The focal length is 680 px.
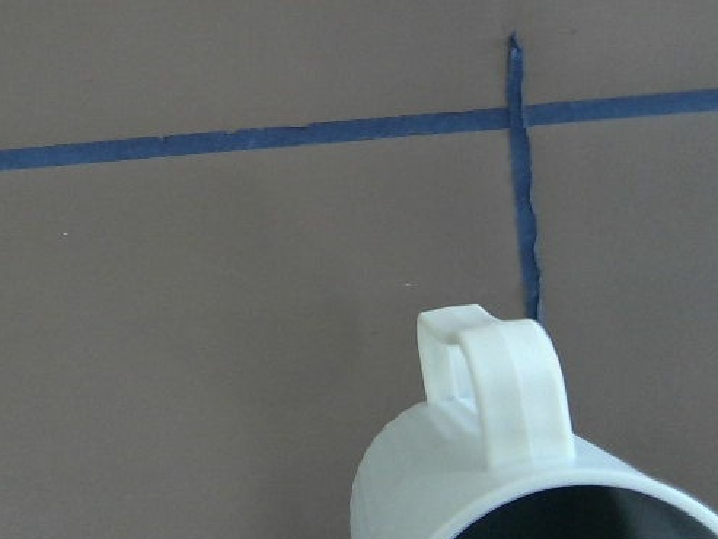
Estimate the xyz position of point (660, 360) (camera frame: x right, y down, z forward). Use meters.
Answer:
(0.143, 0.043, 0.330)

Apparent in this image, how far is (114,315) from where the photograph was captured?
12.57 inches

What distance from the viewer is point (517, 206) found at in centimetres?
32.3

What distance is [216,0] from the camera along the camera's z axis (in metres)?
0.312

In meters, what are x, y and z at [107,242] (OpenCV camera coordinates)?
(-0.120, -0.013, 0.317)

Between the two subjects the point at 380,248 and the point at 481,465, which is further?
the point at 380,248

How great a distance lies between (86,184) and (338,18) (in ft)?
0.466

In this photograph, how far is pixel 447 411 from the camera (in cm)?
19.4

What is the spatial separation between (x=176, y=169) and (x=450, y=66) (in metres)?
0.137

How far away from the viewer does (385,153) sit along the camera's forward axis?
0.319 metres

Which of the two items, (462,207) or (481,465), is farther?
(462,207)

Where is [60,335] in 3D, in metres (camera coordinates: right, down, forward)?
(-0.143, 0.032, 0.319)

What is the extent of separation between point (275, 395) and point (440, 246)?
0.106 meters

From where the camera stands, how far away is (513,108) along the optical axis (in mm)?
320

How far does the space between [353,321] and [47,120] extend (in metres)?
0.173

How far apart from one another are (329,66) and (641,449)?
0.771 feet

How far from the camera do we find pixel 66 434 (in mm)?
322

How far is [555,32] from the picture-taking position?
12.55 inches

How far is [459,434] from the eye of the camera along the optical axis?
17.4cm

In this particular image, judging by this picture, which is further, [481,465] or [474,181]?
[474,181]

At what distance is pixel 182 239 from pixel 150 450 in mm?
103
